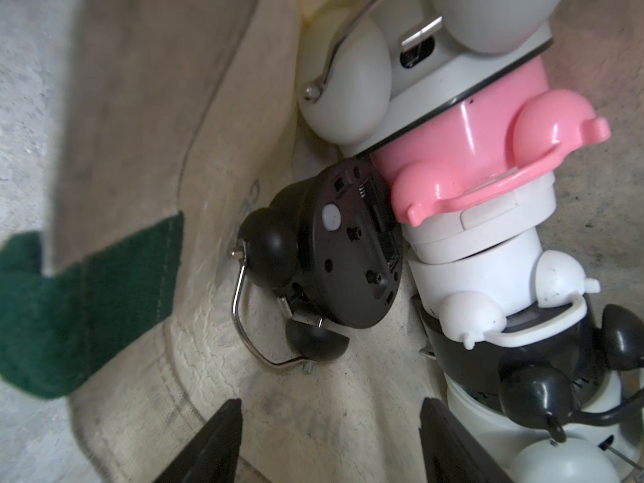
Which is nearer to the camera, would you say: point (392, 185) or the separate black clock near (346, 254)?
separate black clock near (346, 254)
How do point (353, 159) and point (312, 232) compare, which is closer to the camera?
point (312, 232)
Estimate the true distance between the separate black clock near (346, 254) and point (353, 159). Measure in m. Round it. Just the number.
0.05
Which is farther from the spot the photo was taken from, point (505, 66) or point (463, 263)?
point (463, 263)
How much distance separates the camera from point (640, 153)? Measure in m. Round it. Just the number.
0.14
